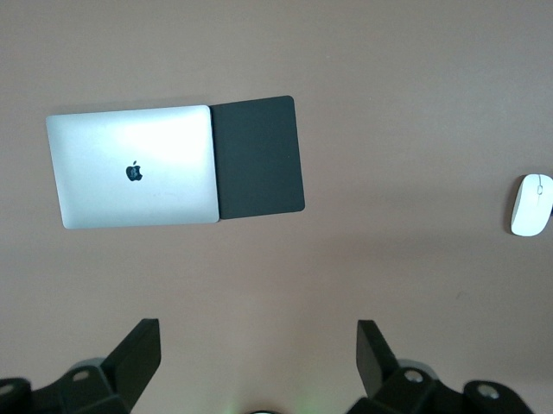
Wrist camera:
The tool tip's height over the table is 46.3 centimeters.
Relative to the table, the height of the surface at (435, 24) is 0.0 centimeters.
